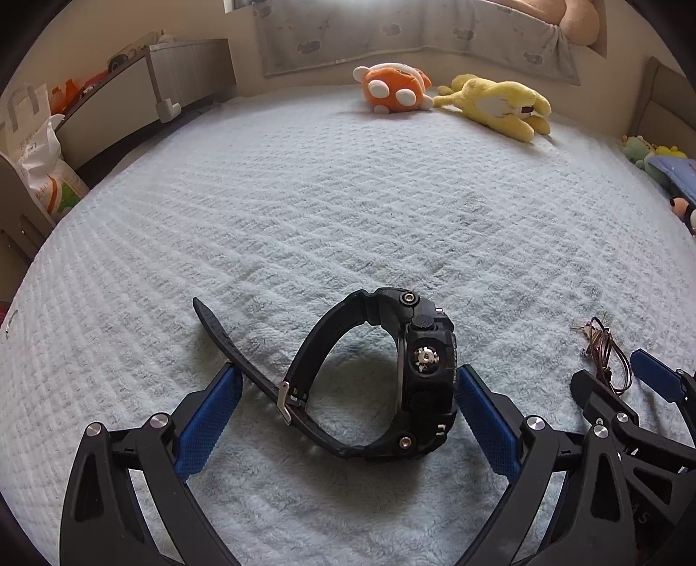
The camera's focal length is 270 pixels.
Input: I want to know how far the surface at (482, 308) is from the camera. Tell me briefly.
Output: From the viewpoint of this photo, the surface at (482, 308) is 13.5cm away.
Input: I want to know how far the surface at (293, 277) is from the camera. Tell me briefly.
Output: From the viewpoint of this photo, the surface at (293, 277) is 15.3cm away.
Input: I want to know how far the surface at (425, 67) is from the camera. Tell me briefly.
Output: From the viewpoint of this photo, the surface at (425, 67) is 60.3cm away.
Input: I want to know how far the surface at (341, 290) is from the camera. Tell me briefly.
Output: From the viewpoint of this photo, the surface at (341, 290) is 14.7cm away.
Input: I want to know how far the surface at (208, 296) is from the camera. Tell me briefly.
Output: From the viewpoint of this photo, the surface at (208, 296) is 14.9cm away.
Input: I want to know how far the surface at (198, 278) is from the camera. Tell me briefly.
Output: From the viewpoint of this photo, the surface at (198, 278) is 16.0cm away.
